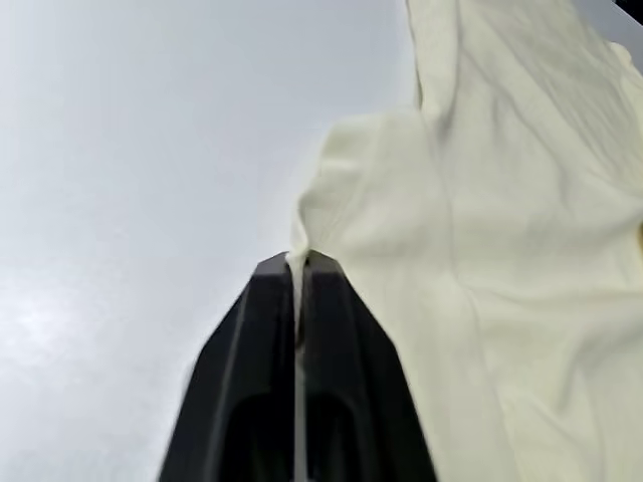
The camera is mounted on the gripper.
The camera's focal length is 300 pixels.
Relative to the camera, point column 476, row 362 sits at a depth of 10.6 cm.
Relative to the camera, point column 134, row 251 sits at a depth of 8.2 cm.
Relative to the camera, point column 189, row 263 sits at a depth of 8.5 cm.
Relative to the camera, point column 29, row 227 sits at a depth of 7.7 cm.
Relative to the camera, point column 177, row 275 sits at a depth of 8.3 cm.
Relative to the camera, point column 464, row 263 sits at a depth of 12.3 cm.
